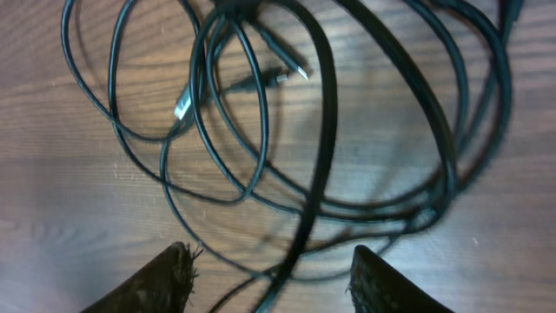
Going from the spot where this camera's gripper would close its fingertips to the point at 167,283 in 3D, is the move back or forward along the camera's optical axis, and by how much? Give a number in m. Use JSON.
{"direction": "back", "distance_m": 0.025}

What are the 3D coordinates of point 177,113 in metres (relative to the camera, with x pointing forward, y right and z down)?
(0.204, -0.071, -0.030)

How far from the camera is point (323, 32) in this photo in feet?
0.50

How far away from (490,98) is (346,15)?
83mm

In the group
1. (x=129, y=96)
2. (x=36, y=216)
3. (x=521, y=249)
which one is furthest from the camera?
(x=36, y=216)

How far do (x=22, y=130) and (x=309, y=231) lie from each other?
1.028 feet

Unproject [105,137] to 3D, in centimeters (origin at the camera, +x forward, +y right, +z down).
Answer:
(25.0, -15.2, -1.6)

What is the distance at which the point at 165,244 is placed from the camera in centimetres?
28.0

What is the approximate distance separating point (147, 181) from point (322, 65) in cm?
18.5

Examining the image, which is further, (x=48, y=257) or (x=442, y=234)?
(x=48, y=257)

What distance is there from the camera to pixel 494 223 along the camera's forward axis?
6.29 inches

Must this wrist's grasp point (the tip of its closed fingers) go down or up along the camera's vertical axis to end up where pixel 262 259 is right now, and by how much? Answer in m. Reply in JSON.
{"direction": "down", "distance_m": 0.053}

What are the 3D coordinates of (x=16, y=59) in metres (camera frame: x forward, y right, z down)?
(0.252, -0.234, -0.086)

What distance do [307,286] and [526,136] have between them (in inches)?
7.07

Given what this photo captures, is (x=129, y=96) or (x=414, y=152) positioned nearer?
(x=414, y=152)

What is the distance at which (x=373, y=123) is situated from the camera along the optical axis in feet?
0.53

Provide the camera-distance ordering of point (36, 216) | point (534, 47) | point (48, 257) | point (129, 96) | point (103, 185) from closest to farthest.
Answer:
point (534, 47)
point (129, 96)
point (103, 185)
point (36, 216)
point (48, 257)

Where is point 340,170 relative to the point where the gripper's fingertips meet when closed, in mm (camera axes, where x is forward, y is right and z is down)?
(86, 42, -25)

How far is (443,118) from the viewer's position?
149 millimetres

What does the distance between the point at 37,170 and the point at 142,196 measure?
151 mm

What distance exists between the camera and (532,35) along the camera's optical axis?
123 millimetres

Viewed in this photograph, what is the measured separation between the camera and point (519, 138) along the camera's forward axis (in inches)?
5.50

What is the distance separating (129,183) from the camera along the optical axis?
0.26 metres

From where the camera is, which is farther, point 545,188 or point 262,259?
point 262,259

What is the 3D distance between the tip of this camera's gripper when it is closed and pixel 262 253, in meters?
0.15

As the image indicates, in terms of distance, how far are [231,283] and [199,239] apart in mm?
53

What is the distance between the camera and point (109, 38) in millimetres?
207
